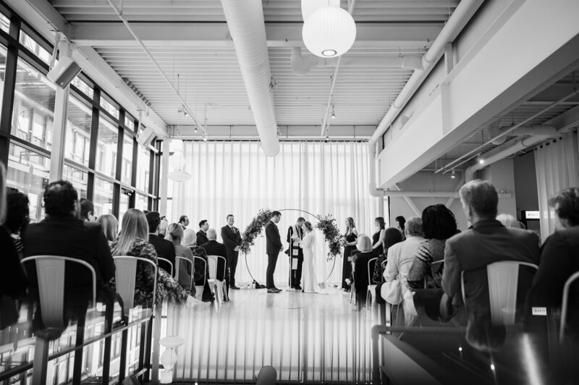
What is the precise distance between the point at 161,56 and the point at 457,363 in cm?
677

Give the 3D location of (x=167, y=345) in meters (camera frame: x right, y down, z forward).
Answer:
(-0.35, 0.43, 1.09)

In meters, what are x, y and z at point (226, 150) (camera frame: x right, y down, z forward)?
(-1.74, -1.18, 10.69)

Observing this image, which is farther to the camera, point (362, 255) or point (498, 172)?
point (498, 172)

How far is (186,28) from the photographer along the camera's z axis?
18.5 feet

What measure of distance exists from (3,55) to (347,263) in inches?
270

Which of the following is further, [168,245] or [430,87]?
[430,87]

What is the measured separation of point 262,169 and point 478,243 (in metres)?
8.87

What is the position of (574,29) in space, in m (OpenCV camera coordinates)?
(2.13, -1.22, 2.88)

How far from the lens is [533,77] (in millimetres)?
3602

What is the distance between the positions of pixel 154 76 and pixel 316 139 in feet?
15.5

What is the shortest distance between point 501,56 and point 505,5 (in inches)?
24.6

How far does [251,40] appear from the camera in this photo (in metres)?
4.68

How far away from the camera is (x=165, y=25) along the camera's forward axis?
5633 millimetres

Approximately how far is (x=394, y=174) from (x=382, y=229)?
2.09 meters

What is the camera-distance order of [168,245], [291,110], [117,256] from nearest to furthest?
[117,256], [168,245], [291,110]

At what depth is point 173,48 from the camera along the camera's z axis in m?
6.32

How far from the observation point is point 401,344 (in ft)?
3.32

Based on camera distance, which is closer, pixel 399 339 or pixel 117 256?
pixel 399 339

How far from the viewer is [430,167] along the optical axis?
450 inches

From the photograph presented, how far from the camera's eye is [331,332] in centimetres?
127

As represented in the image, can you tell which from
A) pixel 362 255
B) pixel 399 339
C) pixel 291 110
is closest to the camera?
pixel 399 339

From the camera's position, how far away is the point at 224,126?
1054 centimetres
